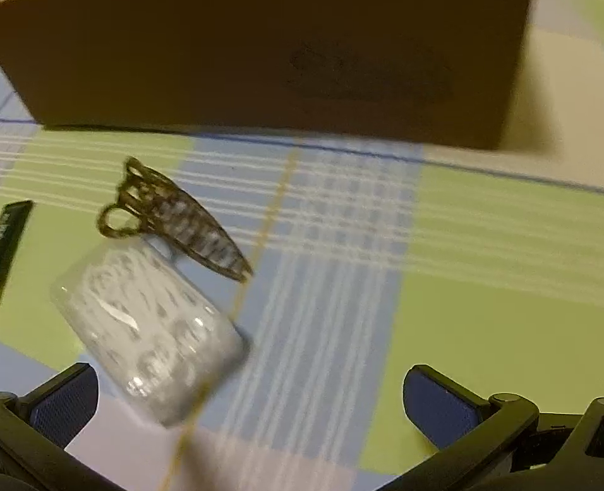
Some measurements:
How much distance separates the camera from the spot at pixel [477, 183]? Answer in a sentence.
The spot at pixel [477, 183] is at a depth of 10.1 in.
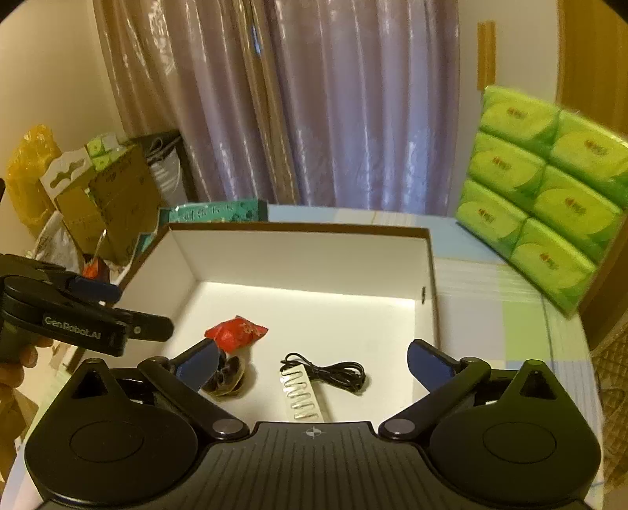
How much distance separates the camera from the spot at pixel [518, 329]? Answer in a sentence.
The spot at pixel [518, 329] is at a depth of 12.4 in.
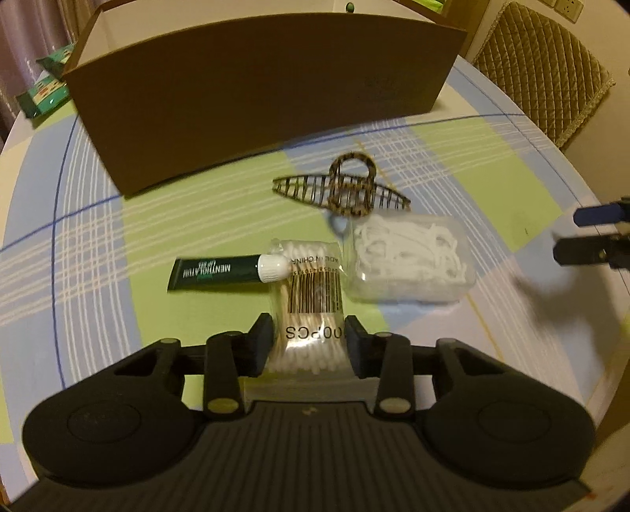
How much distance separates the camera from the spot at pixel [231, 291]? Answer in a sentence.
The spot at pixel [231, 291] is at a depth of 7.1 in.
